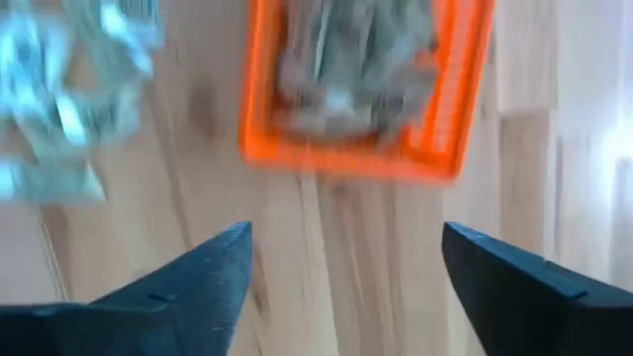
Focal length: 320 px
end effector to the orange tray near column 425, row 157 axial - 0.083 metres
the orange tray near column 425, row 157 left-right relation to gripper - right
